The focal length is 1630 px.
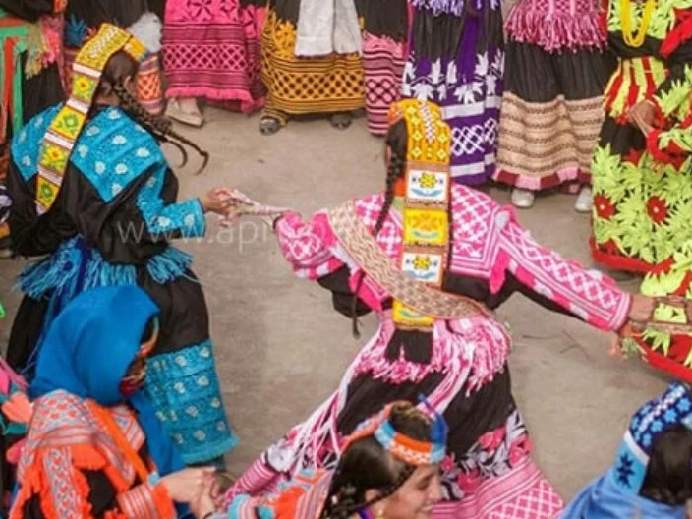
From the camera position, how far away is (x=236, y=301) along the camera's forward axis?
7706mm

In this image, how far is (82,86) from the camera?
581 cm

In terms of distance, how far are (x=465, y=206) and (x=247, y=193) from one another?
4.07 m

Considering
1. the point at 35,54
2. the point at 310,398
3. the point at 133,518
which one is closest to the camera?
the point at 133,518

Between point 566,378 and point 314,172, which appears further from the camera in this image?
point 314,172

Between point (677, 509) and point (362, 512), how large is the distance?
0.74m

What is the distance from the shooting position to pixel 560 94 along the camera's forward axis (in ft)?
27.1

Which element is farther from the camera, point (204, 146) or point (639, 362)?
point (204, 146)

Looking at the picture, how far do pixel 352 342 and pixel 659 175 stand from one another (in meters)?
1.62

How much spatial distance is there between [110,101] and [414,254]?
151cm

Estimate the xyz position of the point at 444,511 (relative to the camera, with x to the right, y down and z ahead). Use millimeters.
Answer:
(315, 805, 5212)

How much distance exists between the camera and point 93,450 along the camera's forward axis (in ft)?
14.5

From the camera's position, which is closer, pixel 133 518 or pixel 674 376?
pixel 133 518

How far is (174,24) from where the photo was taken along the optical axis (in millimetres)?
9583

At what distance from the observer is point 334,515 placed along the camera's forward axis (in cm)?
390

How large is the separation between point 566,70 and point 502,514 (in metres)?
3.60

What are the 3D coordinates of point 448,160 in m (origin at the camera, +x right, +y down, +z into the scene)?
(0.31, -0.30, 4.91)

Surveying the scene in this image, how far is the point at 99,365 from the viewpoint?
465 cm

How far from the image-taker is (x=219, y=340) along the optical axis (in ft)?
24.2

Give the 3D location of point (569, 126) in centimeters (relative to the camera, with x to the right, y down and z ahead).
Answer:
(116, -69, 838)

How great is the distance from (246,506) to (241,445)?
2.28 meters

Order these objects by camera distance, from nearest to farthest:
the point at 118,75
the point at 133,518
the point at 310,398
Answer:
the point at 133,518 → the point at 118,75 → the point at 310,398

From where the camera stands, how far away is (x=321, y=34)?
926cm
